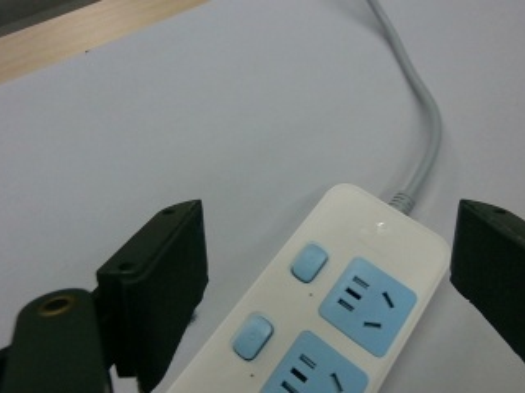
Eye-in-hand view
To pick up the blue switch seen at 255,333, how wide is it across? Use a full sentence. The physical width of the blue switch seen at 255,333 comes out to 12 millimetres.
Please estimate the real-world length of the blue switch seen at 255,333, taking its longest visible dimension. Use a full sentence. The maximum extent of the blue switch seen at 255,333 is roughly 18 millimetres.
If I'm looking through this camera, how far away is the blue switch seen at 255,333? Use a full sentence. The distance between the lens and the blue switch seen at 255,333 is 158 millimetres.
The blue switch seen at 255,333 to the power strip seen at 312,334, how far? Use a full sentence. The straight-line distance between the blue switch seen at 255,333 and the power strip seen at 312,334 is 26 millimetres.
